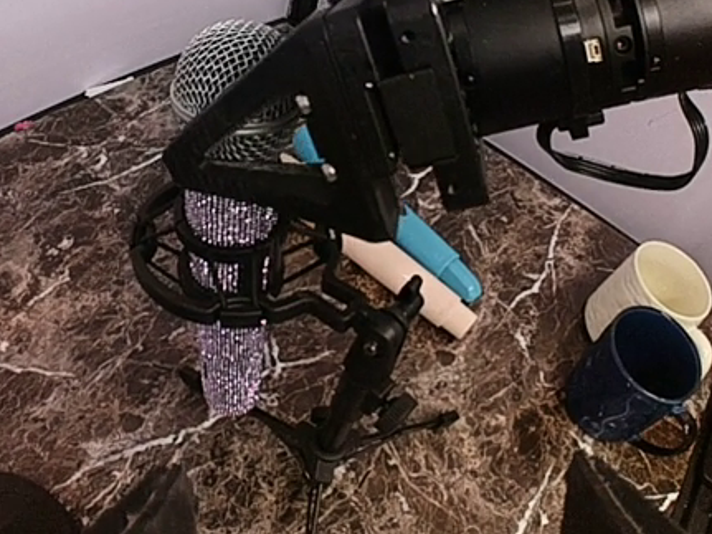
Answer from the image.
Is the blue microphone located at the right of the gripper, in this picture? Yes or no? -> Yes
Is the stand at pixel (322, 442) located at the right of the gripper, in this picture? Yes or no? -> No
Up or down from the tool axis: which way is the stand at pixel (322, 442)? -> Down
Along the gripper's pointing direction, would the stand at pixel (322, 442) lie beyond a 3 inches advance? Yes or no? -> Yes
